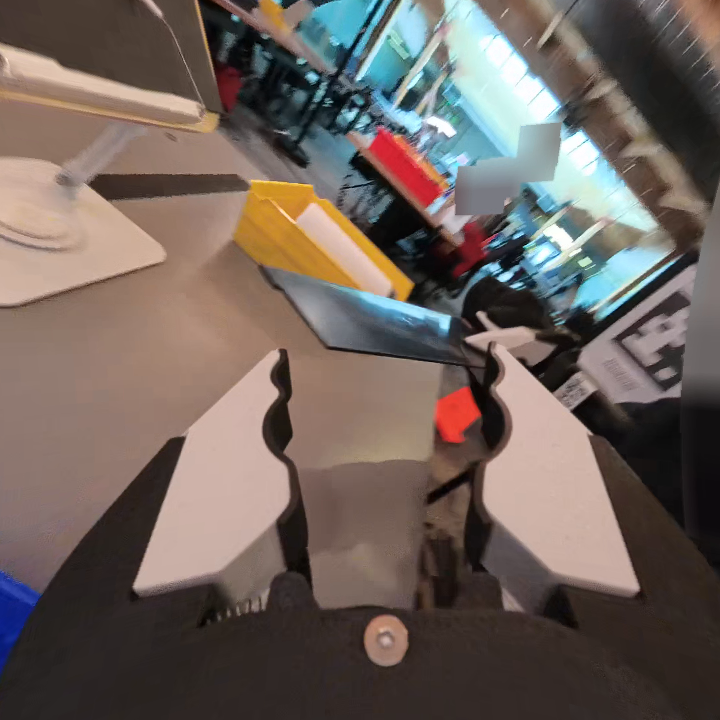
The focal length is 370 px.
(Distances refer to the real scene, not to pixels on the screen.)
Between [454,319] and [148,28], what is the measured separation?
0.382 m

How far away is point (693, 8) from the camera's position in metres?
2.693

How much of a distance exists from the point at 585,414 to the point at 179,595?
0.365m

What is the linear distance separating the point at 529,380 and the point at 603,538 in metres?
0.052

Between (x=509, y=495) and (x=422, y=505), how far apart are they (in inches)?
18.08

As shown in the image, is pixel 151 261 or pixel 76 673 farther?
pixel 151 261

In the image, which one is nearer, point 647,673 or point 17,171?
point 647,673

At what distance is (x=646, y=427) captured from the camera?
409 millimetres

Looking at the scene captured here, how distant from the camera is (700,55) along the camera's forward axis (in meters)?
2.795

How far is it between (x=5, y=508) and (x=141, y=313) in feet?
0.736

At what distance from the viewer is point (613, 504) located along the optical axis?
0.217 feet

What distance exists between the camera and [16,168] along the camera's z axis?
446 mm

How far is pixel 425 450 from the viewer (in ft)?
1.912

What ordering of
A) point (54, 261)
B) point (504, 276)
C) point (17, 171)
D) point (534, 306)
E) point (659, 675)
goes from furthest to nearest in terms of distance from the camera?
1. point (504, 276)
2. point (17, 171)
3. point (54, 261)
4. point (534, 306)
5. point (659, 675)

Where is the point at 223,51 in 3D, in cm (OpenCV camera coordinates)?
(-110.8, -257.5, 342.0)

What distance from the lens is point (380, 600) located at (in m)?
0.355

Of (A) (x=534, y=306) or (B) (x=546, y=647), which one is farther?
(A) (x=534, y=306)

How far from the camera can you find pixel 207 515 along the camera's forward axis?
0.071 meters

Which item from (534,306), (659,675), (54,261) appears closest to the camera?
(659,675)

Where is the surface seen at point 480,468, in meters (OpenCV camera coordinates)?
(0.027, 0.024, 0.077)

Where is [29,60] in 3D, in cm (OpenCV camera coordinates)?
(-20.3, -18.5, 26.3)

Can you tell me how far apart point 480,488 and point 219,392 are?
1.249ft

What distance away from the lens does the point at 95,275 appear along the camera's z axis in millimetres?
412
